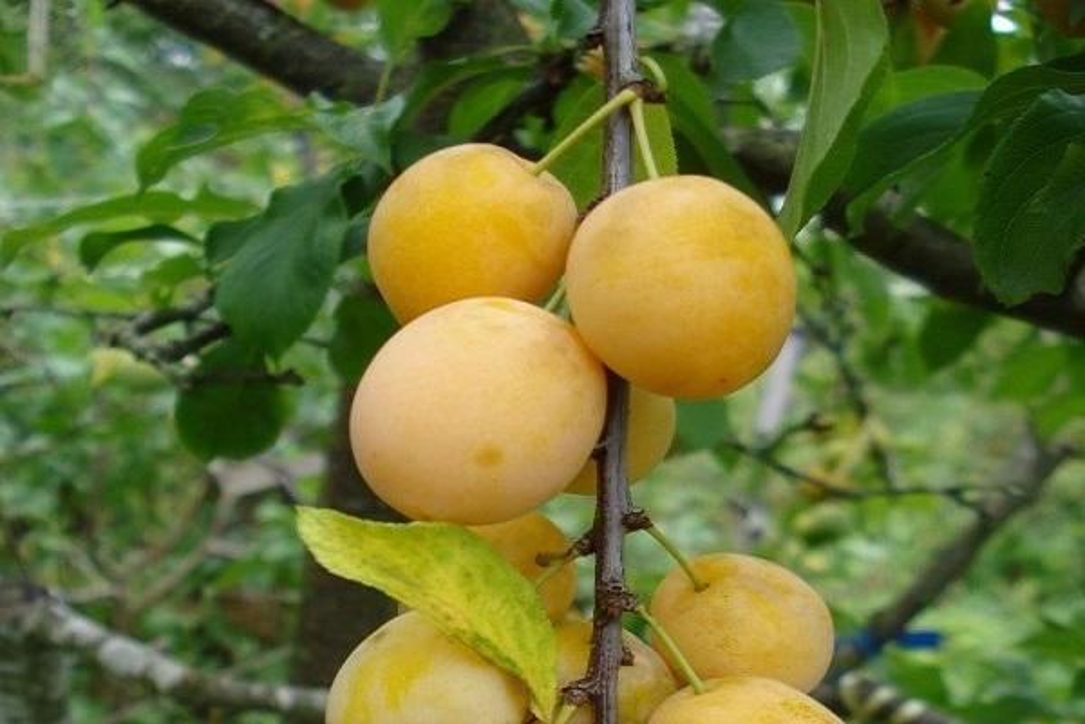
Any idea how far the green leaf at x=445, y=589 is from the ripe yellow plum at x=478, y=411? Roughly 1.0 inches.
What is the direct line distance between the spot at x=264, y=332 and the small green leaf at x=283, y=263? Roughly 0.6 inches.
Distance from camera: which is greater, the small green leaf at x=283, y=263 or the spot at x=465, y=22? The spot at x=465, y=22.
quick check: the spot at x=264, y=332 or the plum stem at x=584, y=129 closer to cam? The plum stem at x=584, y=129.
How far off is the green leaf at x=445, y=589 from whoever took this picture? Roughly 11.3 inches.
